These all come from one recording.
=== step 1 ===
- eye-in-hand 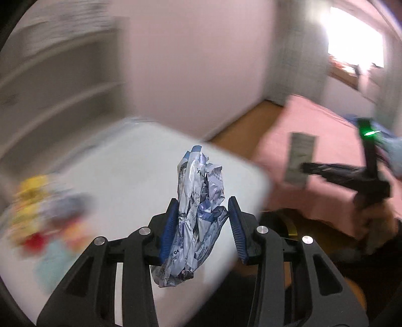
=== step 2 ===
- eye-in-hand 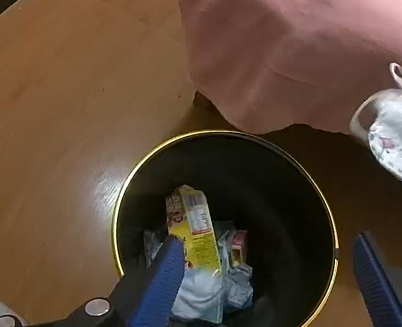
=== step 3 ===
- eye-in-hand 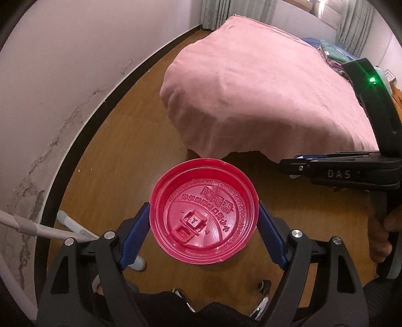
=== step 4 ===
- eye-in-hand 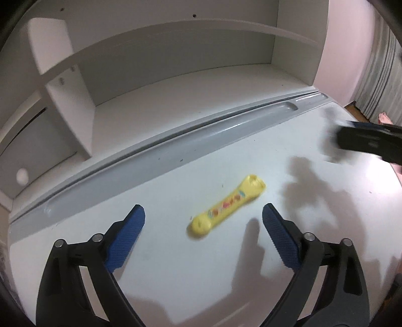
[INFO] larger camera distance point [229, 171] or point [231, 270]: Point [229, 171]
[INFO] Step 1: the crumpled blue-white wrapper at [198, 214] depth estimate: 107 millimeters
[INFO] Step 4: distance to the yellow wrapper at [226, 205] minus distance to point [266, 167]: -29 millimeters
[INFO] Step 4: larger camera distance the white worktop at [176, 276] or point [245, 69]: Point [245, 69]
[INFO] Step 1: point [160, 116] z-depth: 789 millimeters
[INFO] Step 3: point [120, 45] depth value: 636 millimeters
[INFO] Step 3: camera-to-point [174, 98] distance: 389 millimeters
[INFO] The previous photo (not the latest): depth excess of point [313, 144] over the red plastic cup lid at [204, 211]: 264 millimeters
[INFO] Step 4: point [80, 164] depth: 161 millimeters
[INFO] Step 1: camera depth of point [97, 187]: 241 millimeters
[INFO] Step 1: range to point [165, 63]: 637 millimeters
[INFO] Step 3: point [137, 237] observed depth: 80 millimeters
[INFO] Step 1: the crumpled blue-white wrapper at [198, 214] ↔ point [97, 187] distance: 234 millimeters
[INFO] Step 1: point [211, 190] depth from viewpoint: 119 millimeters
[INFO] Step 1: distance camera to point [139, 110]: 660 millimeters
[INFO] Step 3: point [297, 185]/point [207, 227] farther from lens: Point [297, 185]
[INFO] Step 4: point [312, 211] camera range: 120 millimeters
